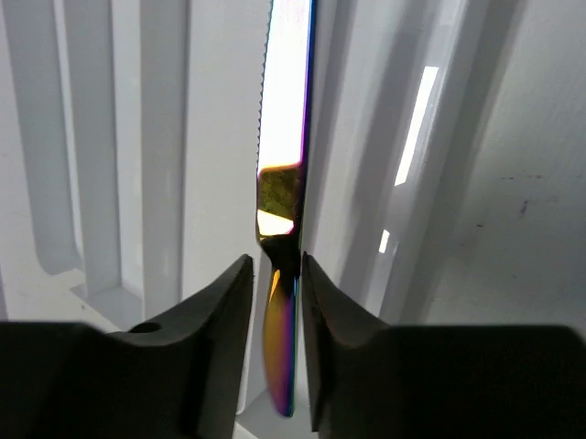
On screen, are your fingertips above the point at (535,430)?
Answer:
Yes.
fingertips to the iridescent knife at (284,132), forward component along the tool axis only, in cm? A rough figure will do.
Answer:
2 centimetres forward.
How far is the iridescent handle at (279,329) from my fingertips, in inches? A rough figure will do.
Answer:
Close to 1 inch.
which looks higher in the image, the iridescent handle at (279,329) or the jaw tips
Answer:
The jaw tips are higher in the image.
